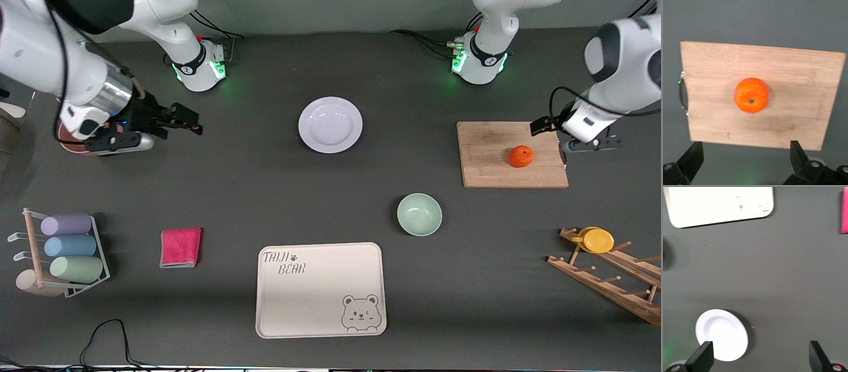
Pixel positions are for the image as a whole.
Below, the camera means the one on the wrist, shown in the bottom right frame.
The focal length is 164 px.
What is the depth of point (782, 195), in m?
0.481
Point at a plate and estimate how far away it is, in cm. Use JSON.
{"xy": [722, 335], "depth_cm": 65.7}
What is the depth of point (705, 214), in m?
0.553
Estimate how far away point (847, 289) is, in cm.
50.5
